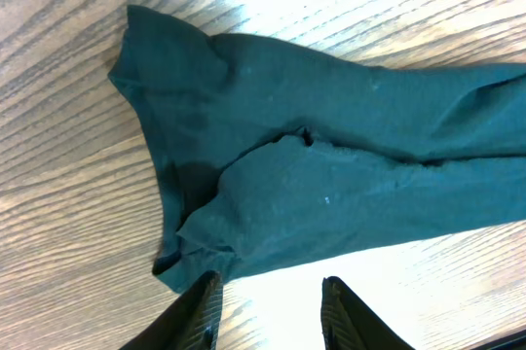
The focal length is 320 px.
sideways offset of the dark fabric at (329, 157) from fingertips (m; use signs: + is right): +0.04
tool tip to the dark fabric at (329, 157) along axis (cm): 12
